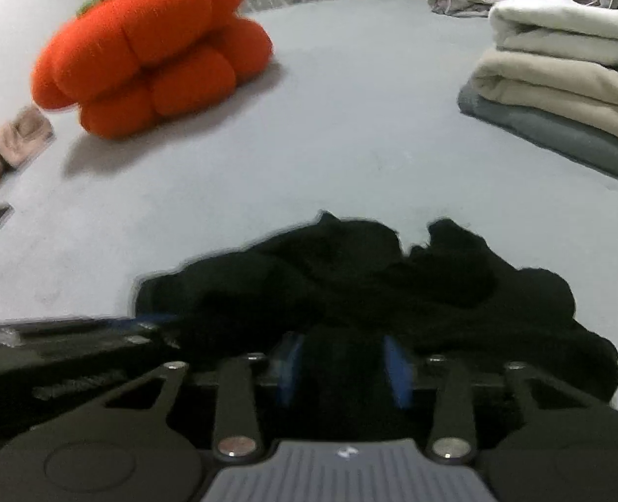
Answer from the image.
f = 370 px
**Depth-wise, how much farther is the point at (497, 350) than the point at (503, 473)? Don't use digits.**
eight centimetres

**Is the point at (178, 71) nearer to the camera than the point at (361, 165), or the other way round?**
the point at (361, 165)

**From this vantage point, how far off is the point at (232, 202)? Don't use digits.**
thirty centimetres

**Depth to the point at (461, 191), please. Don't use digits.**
twenty-five centimetres

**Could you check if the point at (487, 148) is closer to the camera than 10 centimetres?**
no

